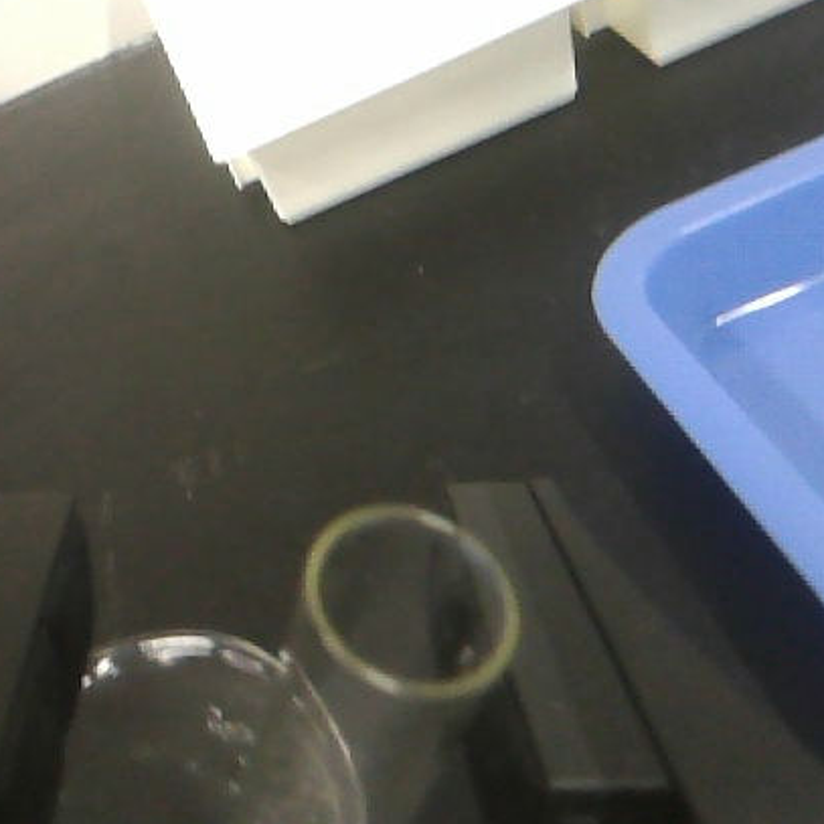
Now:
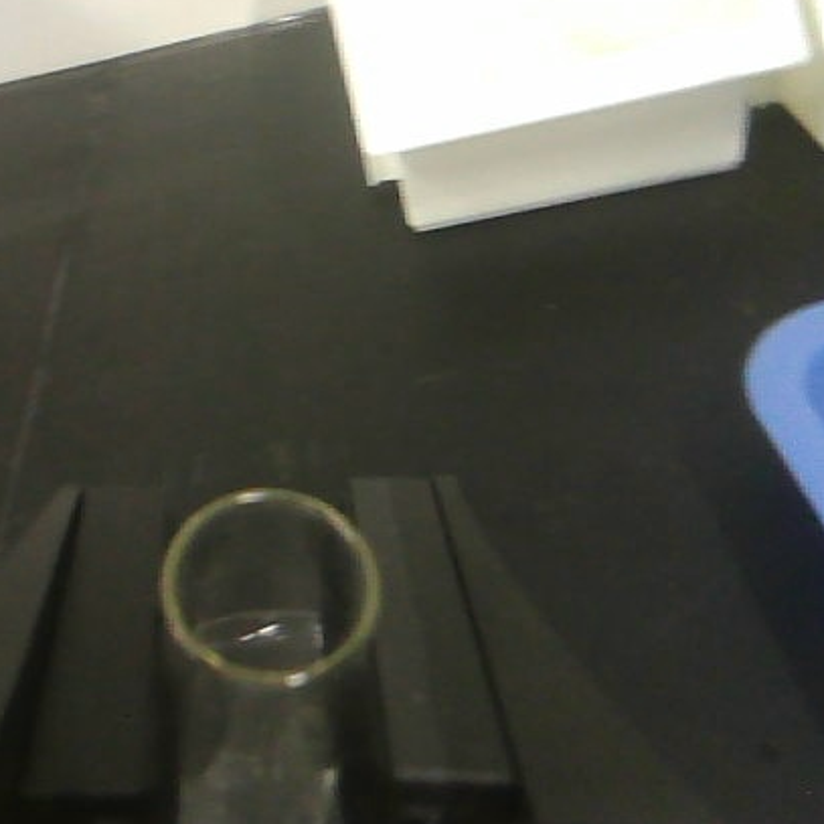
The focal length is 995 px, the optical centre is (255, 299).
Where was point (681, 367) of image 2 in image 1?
[547, 301]
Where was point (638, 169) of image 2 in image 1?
[482, 119]
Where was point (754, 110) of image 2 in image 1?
[582, 40]
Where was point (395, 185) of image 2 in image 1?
[260, 184]
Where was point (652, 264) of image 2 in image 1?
[509, 208]
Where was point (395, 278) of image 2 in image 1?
[272, 273]
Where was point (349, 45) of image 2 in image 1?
[172, 56]
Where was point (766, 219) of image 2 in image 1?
[607, 142]
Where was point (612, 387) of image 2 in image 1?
[486, 335]
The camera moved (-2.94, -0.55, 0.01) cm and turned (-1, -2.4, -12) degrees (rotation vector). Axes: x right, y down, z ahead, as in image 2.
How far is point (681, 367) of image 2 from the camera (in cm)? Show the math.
In image 1: (547, 301)
Lens distortion: small
Without the rotation = (547, 301) rotated by (1, 2.4, 12) degrees = (587, 350)
Parallax in x = 587 − 681 = -94 px
Pixels from centre = 587 − 255 = 332 px
Depth = (focal length × move right − pixels from centre × move ahead) ÷ parallax = (995 × (-2.94) − 332 × 0.01) ÷ (-94) = (-2925.3 − 3.32) ÷ (-94) = -2928.62 ÷ (-94) = 31.2 cm
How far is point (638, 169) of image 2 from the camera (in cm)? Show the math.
In image 1: (482, 119)
Lens distortion: small
Without the rotation = (482, 119) rotated by (1, 2.4, 12) degrees = (562, 155)
Parallax in x = 562 − 638 = -76 px
Pixels from centre = 562 − 255 = 307 px
Depth = (focal length × move right − pixels from centre × move ahead) ÷ parallax = (995 × (-2.94) − 307 × 0.01) ÷ (-76) = (-2925.3 − 3.07) ÷ (-76) = -2928.37 ÷ (-76) = 38.5 cm
